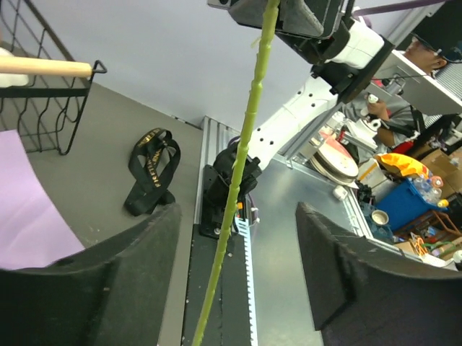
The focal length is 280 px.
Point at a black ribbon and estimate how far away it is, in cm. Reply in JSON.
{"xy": [149, 192], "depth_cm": 53.8}
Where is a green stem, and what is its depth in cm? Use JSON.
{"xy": [270, 16], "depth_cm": 10.2}
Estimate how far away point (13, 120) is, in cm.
48.8
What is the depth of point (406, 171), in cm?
268.3
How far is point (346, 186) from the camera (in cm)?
98.9
